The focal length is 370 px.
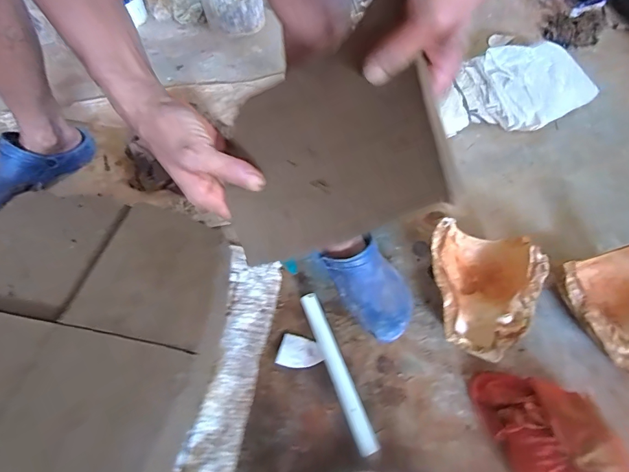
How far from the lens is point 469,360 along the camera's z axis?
621 millimetres

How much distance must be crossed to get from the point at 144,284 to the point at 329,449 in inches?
14.31

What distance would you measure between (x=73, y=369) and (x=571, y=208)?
935 millimetres

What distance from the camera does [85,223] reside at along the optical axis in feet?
1.886

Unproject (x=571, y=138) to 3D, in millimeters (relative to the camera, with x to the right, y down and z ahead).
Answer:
(647, -243, 894)

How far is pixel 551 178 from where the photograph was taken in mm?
824

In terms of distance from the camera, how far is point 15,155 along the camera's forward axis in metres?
0.737

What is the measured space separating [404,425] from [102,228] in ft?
1.813

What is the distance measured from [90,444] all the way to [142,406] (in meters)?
0.058

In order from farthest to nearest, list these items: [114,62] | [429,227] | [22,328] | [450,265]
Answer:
[429,227] → [450,265] → [22,328] → [114,62]

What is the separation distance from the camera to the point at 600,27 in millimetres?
1120

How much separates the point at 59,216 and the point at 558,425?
761mm

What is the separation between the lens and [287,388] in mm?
596

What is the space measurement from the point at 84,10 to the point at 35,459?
0.435 m

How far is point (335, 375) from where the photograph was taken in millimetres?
586

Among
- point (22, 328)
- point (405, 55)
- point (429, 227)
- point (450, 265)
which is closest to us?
point (405, 55)

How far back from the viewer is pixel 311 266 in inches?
28.05

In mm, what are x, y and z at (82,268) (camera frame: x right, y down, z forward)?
(-323, 46, 531)

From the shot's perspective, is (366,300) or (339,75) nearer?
(339,75)

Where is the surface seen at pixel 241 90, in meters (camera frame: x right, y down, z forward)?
(-0.187, -0.380, 0.979)

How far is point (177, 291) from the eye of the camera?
0.506 meters

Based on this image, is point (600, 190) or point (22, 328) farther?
point (600, 190)

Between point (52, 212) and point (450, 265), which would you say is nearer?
point (52, 212)
